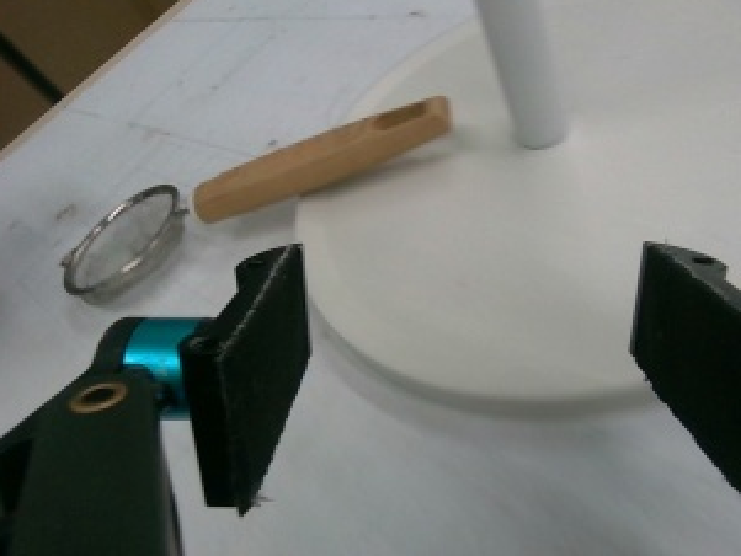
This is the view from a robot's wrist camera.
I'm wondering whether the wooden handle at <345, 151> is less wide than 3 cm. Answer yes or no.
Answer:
Yes
